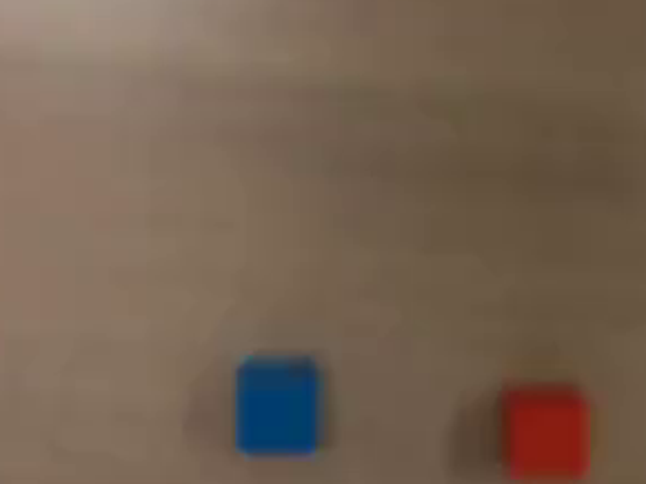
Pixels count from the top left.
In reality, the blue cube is 27 mm wide.
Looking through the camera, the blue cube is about 421 mm away.
